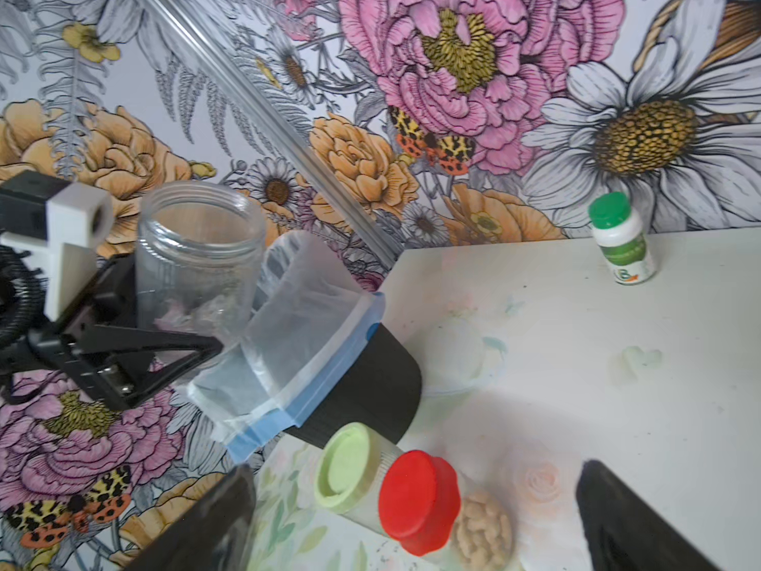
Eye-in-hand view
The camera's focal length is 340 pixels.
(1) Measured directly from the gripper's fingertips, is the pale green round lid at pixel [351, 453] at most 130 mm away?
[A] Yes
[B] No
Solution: B
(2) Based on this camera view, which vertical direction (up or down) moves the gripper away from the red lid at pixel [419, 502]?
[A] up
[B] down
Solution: A
